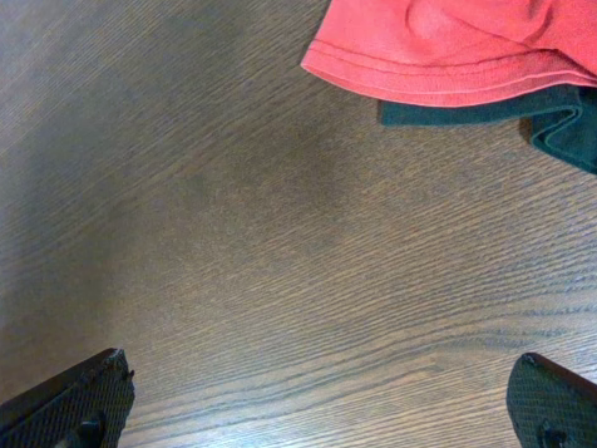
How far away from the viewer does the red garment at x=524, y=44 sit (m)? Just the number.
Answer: 0.185
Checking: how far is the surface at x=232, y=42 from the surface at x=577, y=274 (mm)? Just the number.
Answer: 239
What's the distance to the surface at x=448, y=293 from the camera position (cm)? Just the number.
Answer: 21.4
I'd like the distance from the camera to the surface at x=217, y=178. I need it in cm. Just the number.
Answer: 27.3
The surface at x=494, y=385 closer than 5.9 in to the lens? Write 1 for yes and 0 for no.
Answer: 0
